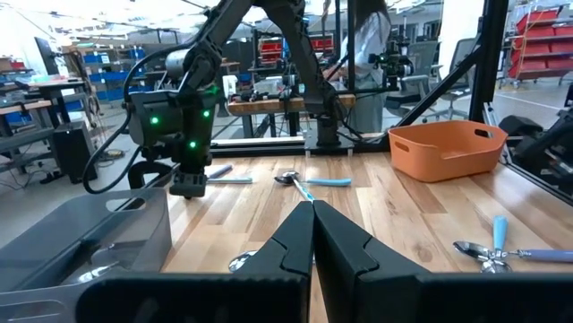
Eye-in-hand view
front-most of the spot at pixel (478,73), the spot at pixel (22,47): the spot at pixel (478,73)
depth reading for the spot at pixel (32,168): 3.59 m
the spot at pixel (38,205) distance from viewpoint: 2.68 m
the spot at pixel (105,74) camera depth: 4.58 m
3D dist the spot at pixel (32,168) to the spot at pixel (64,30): 2.02 m
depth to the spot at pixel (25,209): 2.60 m
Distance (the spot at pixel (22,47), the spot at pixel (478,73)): 5.32 m
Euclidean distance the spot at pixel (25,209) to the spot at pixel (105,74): 2.74 m
